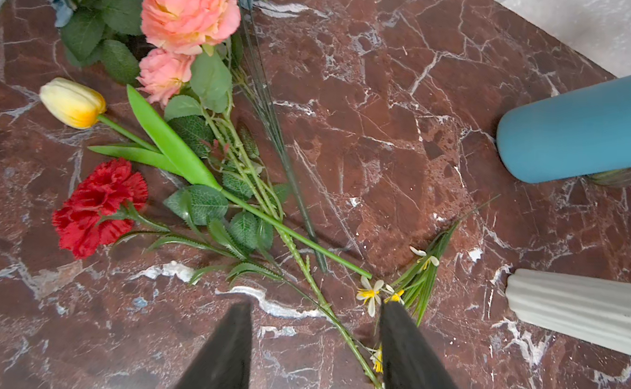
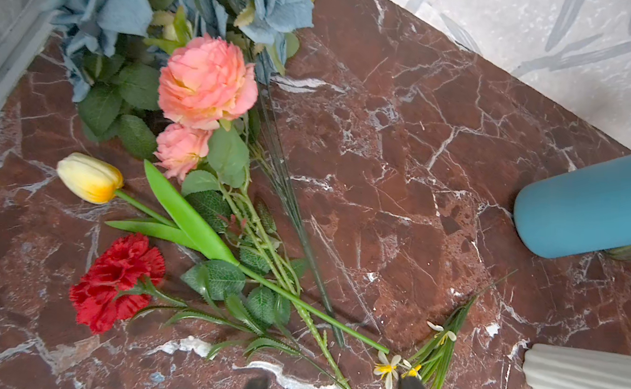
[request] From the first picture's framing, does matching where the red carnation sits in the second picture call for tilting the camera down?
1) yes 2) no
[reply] 2
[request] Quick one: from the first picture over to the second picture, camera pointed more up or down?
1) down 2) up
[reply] 2
